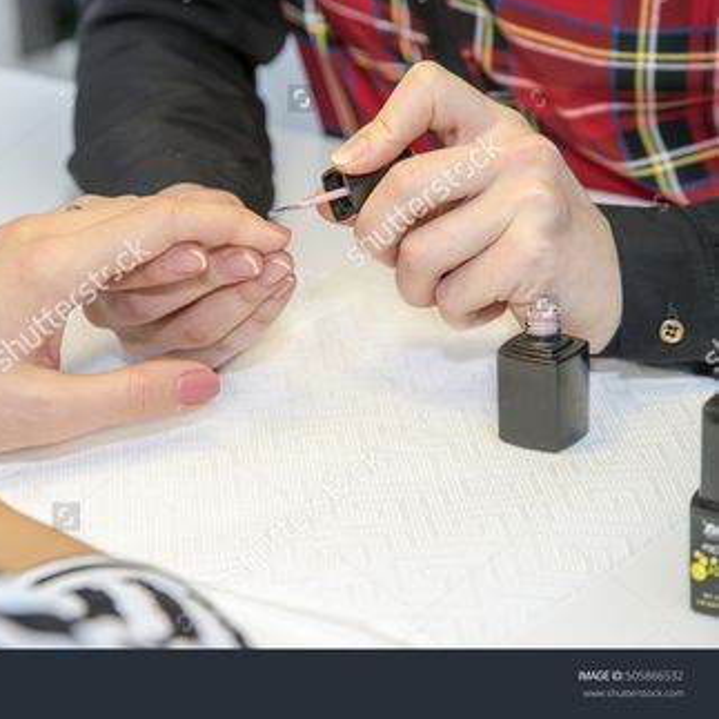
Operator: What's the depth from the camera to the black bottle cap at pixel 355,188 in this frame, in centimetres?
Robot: The camera is 88.1 centimetres from the black bottle cap at pixel 355,188.
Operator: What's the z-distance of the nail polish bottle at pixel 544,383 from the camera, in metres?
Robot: The depth is 0.849 metres.
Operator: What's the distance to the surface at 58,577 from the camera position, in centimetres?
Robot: The surface at 58,577 sits about 74.0 centimetres away.
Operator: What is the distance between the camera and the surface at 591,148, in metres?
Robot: Roughly 1.041 metres from the viewpoint.
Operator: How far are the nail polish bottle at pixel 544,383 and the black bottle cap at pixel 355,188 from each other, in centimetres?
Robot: roughly 9.7 centimetres
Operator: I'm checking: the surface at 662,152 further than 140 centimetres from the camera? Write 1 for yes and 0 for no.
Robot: 0
